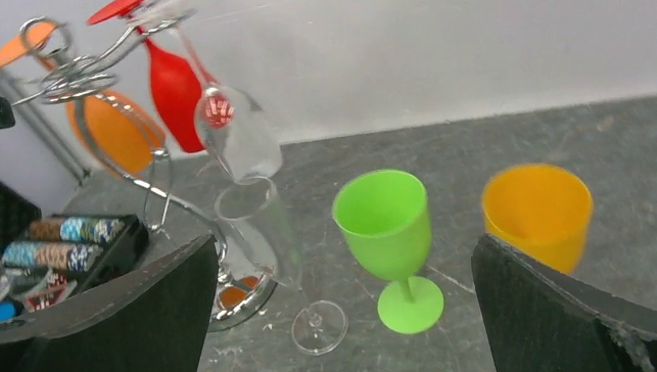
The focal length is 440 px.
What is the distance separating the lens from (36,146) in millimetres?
917

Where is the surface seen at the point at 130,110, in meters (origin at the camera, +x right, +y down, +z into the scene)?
(-0.229, -0.087, 0.522)

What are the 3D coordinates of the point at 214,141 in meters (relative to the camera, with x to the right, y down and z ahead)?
(-0.113, -0.044, 0.447)

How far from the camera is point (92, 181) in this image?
0.924 meters

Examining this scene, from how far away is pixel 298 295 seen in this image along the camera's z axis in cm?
55.1

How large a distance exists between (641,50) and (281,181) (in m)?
0.577

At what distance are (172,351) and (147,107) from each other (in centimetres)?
82.8

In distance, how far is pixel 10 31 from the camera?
0.795 metres

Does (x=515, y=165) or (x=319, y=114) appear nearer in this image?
(x=515, y=165)

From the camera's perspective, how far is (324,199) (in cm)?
67.1

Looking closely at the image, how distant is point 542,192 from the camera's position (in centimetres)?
37.3

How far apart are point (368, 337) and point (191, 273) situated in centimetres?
39.1

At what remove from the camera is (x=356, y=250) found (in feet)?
1.294

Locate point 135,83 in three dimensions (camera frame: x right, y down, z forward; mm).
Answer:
(-352, -188, 825)

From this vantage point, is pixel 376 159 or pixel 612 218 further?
pixel 376 159

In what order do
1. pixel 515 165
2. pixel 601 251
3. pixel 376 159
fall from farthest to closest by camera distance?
1. pixel 376 159
2. pixel 515 165
3. pixel 601 251

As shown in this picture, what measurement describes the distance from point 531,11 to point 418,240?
431 mm

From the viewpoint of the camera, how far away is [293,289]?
0.559m

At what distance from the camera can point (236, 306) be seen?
1.792 feet

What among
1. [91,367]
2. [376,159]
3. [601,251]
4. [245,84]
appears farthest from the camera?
[245,84]

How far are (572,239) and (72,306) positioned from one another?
1.055 ft

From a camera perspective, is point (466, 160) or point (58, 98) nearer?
point (58, 98)

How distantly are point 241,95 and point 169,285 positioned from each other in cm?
34.8
